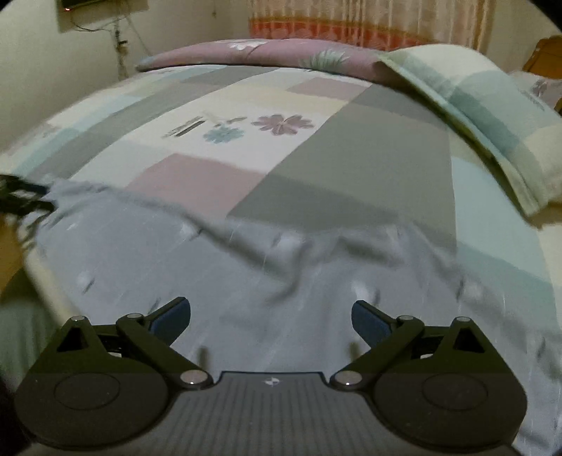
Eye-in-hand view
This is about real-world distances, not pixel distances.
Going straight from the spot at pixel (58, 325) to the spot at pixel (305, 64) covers 100cm.
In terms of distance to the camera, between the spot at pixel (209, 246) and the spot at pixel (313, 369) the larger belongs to the spot at pixel (209, 246).
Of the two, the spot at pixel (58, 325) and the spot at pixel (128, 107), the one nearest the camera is the spot at pixel (58, 325).
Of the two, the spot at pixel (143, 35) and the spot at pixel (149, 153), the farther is the spot at pixel (143, 35).
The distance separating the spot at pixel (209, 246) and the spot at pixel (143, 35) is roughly 225cm.
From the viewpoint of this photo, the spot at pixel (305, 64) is 79cm away.
